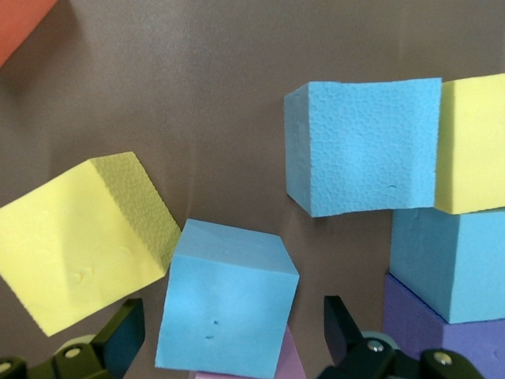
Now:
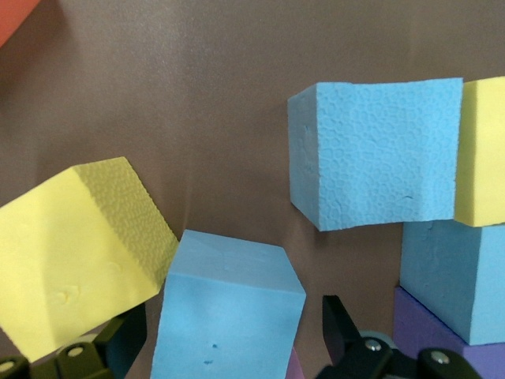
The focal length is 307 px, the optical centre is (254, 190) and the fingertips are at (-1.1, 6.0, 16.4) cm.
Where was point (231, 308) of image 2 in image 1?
[230, 287]
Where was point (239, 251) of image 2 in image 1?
[238, 238]
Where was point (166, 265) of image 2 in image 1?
[170, 252]
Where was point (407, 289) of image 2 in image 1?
[396, 275]
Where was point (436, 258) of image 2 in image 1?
[421, 245]
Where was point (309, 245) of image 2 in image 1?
[304, 234]
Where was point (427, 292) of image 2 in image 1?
[413, 277]
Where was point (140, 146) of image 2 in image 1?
[146, 140]
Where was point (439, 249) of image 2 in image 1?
[424, 237]
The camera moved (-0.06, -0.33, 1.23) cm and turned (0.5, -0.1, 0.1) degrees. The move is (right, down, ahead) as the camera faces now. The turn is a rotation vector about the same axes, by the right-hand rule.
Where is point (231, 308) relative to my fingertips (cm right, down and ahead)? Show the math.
In image 1: (230, 287)
Lens distortion: small
With the camera's turn undone = (230, 287) rotated by (-0.5, 0.1, -0.1) degrees = (231, 290)
Shift in y = 290 - 308 = -18 px
Pixels from centre = 290 - 190 = 100 px
Depth = (focal length * move down - pixels from centre * move ahead) / shift = (307 * (-0.33) - 100 * 1.23) / (-18) = (-101.31 - 123) / (-18) = -224.31 / (-18) = 12.5 cm
Right of the camera = (x - centre x) * depth / focal length = (231 - 254) * 12.5 / 307 = -0.9 cm
Down from the camera = (y - centre y) * depth / focal length = (308 - 190) * 12.5 / 307 = 4.8 cm
Offset = (right, down, depth) - fingertips = (-0.9, 4.8, 12.5) - (-1.1, 6.0, 16.4) = (0.2, -1.2, -3.9) cm
Between the fingers? maybe
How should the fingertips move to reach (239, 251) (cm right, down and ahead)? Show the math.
In image 1: (238, 238)
Lens distortion: small
With the camera's turn undone = (238, 238) rotated by (-0.5, 0.1, -0.1) degrees = (239, 241)
Shift in y = 241 - 251 = -10 px
Pixels from centre = 241 - 190 = 51 px
Depth = (focal length * move down - pixels from centre * move ahead) / shift = (307 * (-0.33) - 51 * 1.23) / (-10) = (-101.31 - 62.73) / (-10) = -164.04 / (-10) = 16.4 cm
Right of the camera = (x - centre x) * depth / focal length = (239 - 254) * 16.4 / 307 = -0.8 cm
Down from the camera = (y - centre y) * depth / focal length = (251 - 190) * 16.4 / 307 = 3.3 cm
Offset = (right, down, depth) - fingertips = (-0.8, 3.3, 16.4) - (-1.1, 6.0, 16.4) = (0.3, -2.7, 0.0) cm
Between the fingers? no
